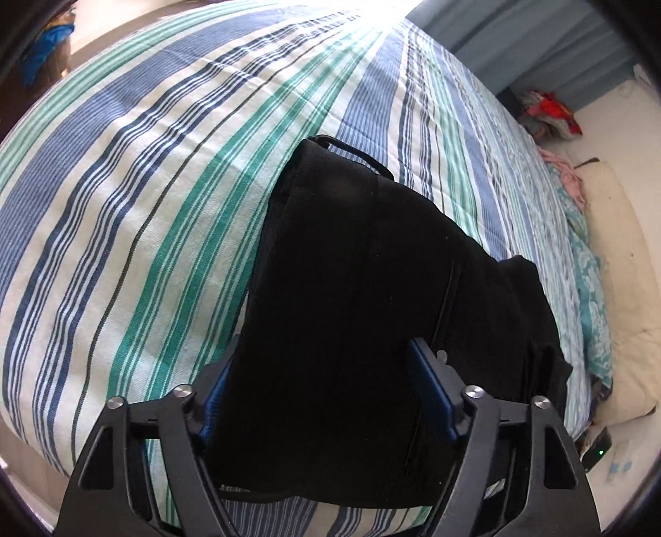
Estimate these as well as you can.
Which is closer to where the photo was taken from, the pants at 364,289 or pixel 529,166? Answer in a sentence. -> Of pixel 529,166 and the pants at 364,289, the one nearer the lens is the pants at 364,289.
Which is closer to where the photo was taken from, pixel 191,374 or pixel 422,321? Answer in a sentence. -> Of pixel 422,321 and pixel 191,374, the one nearer the lens is pixel 191,374.
Which is closer to where the photo was taken from, pixel 204,231 or pixel 280,355? Answer in a sentence. -> Of pixel 280,355 and pixel 204,231, the one nearer the lens is pixel 280,355.
Find the distance between pixel 125,182 and the camera. Report lengths in cm. Tell me briefly. -> From the lens, pixel 125,182 is about 10.1 centimeters away.
From the viewpoint of this shot, is pixel 319,345 under 7.4 centimeters away? (yes/no) -> no
distance pixel 422,321 and pixel 125,182
Report lengths in cm. Tell me briefly. -> Pixel 422,321 and pixel 125,182 are 17.7 centimeters apart.
